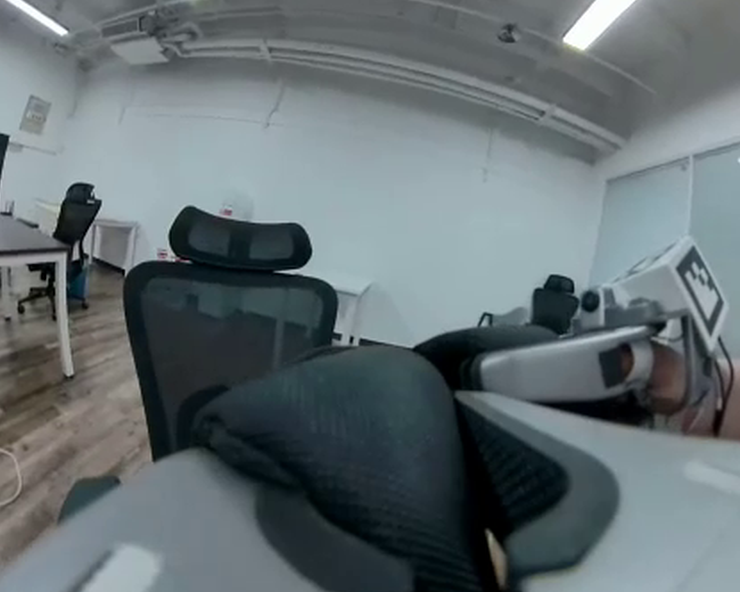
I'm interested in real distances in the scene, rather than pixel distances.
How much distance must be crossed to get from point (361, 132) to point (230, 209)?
1.59 meters

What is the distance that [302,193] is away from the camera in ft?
9.05

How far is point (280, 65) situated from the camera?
2569 millimetres

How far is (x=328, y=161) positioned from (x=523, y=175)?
7.121ft

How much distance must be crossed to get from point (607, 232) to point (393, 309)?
2.48 metres

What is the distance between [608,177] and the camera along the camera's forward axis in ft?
6.73

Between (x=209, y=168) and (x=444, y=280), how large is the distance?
9.873 ft

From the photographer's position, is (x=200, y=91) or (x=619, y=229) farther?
(x=200, y=91)

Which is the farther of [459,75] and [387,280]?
[387,280]

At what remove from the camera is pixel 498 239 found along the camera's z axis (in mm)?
2619

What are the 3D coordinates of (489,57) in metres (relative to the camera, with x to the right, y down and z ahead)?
(1.211, -2.616, 2.068)

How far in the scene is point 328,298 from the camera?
0.81 m

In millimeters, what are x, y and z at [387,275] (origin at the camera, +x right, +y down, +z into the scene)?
(183, -213, 2807)

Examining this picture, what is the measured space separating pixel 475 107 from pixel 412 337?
271.6 cm

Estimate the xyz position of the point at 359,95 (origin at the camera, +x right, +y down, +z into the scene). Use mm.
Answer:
(-203, -2217, 2540)

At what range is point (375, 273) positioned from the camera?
110.88 inches

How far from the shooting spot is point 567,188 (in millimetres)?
2426

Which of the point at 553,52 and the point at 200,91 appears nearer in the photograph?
the point at 553,52

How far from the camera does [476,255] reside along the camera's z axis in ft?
8.77

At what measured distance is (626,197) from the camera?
1.80 metres

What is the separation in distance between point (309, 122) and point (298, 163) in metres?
0.49
